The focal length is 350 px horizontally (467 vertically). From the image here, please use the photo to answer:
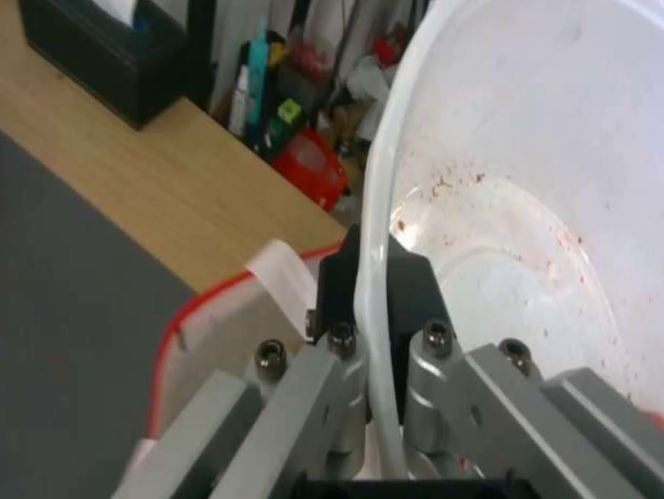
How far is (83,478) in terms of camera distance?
342mm

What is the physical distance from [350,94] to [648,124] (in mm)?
1779

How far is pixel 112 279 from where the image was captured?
44.0cm

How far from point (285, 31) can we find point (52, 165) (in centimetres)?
86.3

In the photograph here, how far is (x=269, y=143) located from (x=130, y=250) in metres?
0.551

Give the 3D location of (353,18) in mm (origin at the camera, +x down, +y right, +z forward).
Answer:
(-759, 96, 1522)

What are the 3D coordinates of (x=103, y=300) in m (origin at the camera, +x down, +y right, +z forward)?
(0.046, -0.275, 0.423)

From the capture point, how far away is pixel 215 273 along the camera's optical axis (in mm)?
500

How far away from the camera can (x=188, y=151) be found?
23.09 inches

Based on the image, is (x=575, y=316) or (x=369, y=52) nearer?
(x=575, y=316)

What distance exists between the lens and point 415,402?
0.308 feet

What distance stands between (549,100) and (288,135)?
883 mm

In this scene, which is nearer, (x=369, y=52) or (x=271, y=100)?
(x=271, y=100)

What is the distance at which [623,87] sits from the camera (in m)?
0.168

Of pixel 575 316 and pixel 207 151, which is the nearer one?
pixel 575 316

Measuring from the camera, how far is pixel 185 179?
1.828 ft

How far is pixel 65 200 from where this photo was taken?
46.1 cm

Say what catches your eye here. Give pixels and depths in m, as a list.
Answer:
- white bowl [539, 171]: 0.193 m
